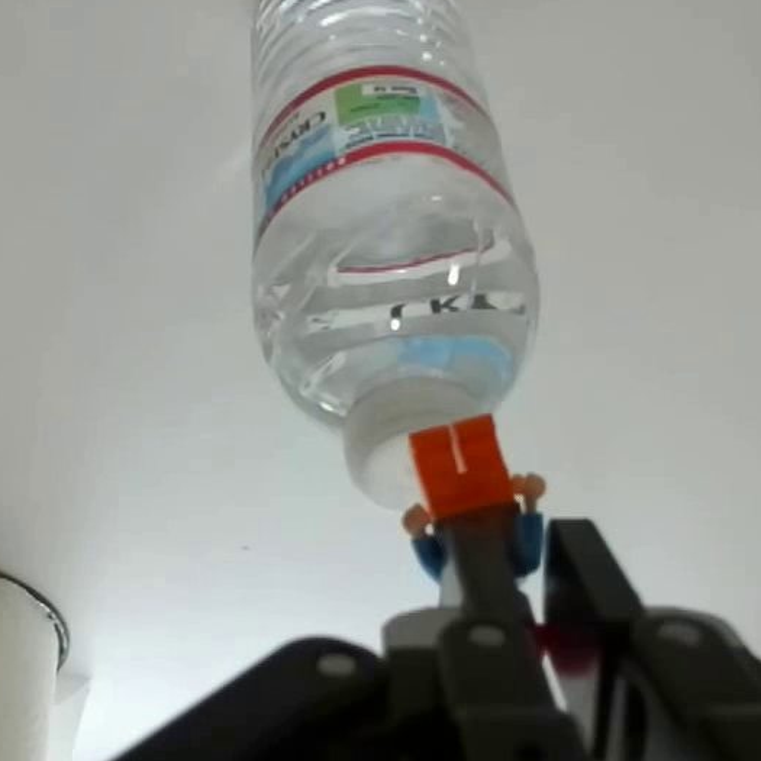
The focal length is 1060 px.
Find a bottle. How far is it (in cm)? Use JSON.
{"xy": [394, 290], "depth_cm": 21.0}
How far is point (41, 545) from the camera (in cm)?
52.8
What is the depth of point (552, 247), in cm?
40.7
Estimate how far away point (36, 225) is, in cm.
39.1
